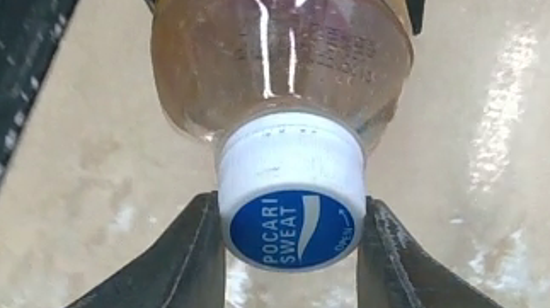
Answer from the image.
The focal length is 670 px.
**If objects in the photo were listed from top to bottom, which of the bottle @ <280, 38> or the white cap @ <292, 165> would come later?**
the white cap

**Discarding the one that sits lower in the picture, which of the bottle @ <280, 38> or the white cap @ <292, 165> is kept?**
the bottle

